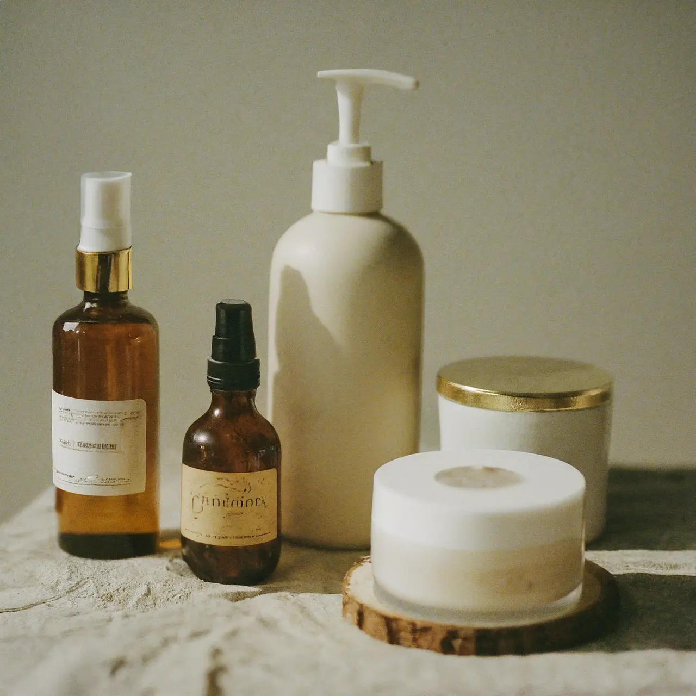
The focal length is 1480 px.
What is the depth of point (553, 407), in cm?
63.0
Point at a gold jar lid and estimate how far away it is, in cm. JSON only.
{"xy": [524, 383], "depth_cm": 64.4}
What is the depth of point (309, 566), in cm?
62.8
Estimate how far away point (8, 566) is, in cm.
62.6
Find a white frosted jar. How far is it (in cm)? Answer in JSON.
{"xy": [477, 537], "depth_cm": 52.8}
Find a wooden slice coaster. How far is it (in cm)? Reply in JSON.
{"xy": [476, 638], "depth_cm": 53.3}
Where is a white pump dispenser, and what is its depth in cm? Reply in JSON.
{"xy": [343, 338], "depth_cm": 62.4}
